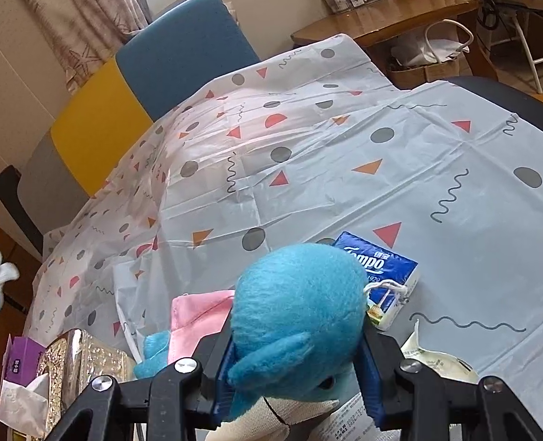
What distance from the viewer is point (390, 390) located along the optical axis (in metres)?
0.062

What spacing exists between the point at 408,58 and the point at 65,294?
109.3cm

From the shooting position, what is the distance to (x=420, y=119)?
1.018 ft

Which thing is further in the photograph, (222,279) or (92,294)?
(92,294)

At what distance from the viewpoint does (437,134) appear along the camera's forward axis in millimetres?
282

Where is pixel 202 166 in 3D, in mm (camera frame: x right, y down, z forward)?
(-103, -80, 415)

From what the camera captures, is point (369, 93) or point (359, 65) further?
point (359, 65)

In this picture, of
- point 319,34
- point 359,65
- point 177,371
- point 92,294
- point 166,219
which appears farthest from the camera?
point 319,34

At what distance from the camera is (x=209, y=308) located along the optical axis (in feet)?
0.448

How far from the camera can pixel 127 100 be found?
0.792 m

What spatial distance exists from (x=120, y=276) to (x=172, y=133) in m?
0.332

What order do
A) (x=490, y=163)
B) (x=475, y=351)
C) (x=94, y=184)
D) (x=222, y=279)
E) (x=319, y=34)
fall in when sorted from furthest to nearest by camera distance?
1. (x=94, y=184)
2. (x=319, y=34)
3. (x=222, y=279)
4. (x=490, y=163)
5. (x=475, y=351)

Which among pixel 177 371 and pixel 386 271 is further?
pixel 386 271

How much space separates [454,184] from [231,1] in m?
1.107

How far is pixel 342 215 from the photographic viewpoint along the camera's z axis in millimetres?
284

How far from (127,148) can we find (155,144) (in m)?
0.220

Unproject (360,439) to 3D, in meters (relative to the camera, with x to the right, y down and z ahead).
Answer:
(0.048, 0.125, 0.124)

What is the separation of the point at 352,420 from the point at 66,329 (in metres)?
0.579

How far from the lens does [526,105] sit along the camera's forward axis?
234 mm

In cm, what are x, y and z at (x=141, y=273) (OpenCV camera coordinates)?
(-19.9, 7.8, 40.4)

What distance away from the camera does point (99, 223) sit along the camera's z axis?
0.700m

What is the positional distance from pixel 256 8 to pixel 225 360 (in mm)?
1221

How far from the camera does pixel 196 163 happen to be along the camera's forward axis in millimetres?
423
